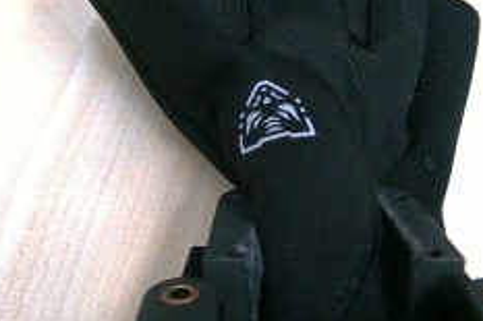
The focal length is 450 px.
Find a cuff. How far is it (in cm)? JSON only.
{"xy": [316, 216], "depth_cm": 8.4}
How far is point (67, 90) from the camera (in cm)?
12.1
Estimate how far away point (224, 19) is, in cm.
9.9
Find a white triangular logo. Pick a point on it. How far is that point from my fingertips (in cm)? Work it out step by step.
Where the fingertips would meet: pixel (312, 224), depth ≈ 11.4 cm
White triangular logo: pixel (276, 119), depth ≈ 9.0 cm
Forward = object depth − fingertip depth = 9.0 − 11.4 = -2.4 cm
Right of the fingertips ≈ -0.9 cm
Down from the fingertips ≈ -2.3 cm
Total distance = √(forward² + right² + down²) = √((-2.4)² + (-0.9)² + (-2.3)²) = 3.4 cm
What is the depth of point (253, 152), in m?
0.088
